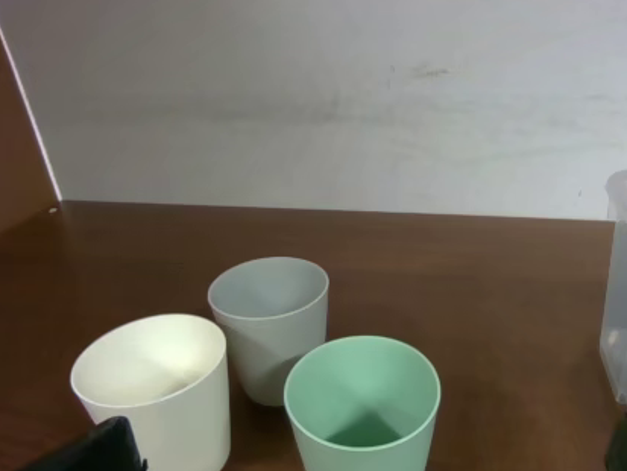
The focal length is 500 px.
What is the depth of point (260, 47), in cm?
57.0
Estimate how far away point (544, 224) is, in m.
0.599
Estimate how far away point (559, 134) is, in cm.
56.8
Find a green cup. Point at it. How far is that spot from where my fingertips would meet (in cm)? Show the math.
Where the fingertips would meet: at (374, 442), depth ≈ 9.5 cm
Green cup: at (363, 392), depth ≈ 28.7 cm
Forward = object depth - fingertip depth = 28.7 - 9.5 = 19.2 cm
Right of the fingertips ≈ -0.8 cm
Down from the fingertips ≈ 3.9 cm
Total distance = √(forward² + right² + down²) = √(19.2² + (-0.8)² + 3.9²) = 19.6 cm
